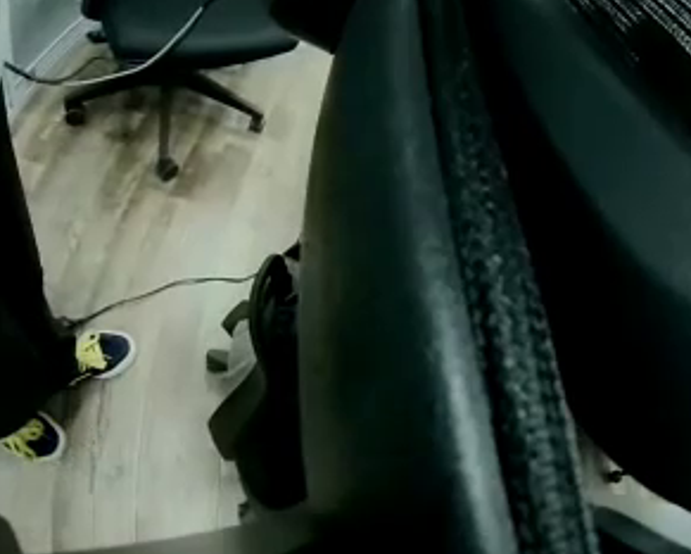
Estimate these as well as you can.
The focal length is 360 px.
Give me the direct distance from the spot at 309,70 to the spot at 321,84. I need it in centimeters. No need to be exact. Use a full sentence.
The Euclidean distance from the spot at 309,70 to the spot at 321,84 measures 10 centimeters.
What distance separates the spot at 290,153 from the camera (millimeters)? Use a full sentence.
The depth of the spot at 290,153 is 1359 millimeters.
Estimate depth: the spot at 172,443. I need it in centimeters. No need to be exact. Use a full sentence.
The spot at 172,443 lies at roughly 86 centimeters from the camera.
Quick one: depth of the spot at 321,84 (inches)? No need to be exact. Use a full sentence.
The spot at 321,84 lies at roughly 63 inches from the camera.
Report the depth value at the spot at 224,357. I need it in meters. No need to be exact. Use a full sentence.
The depth of the spot at 224,357 is 0.98 meters.
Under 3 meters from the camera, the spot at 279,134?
yep
